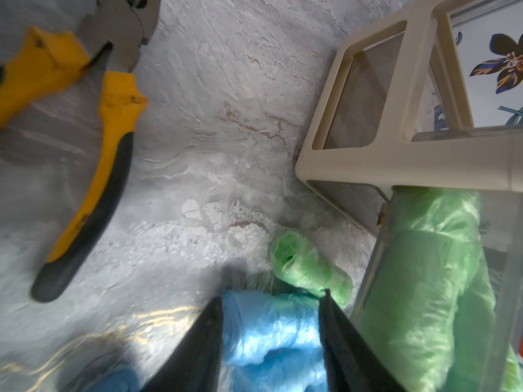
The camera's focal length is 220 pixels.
1. Tool tip moves 8 centimeters along its heading. Still short of the blue roll @ column 268, row 323 afterwards? (Y/N)
N
2. The blue roll @ column 268, row 323 sideways from the fingers: how far, in centimetres? Leave out the unit. Use signs: + is left.
0.4
3. Homework: in the wrist camera image, how far above or below the gripper axis is the blue roll @ column 268, row 323, in centimetres? Leave out the unit. Count up as positive.
-6.7
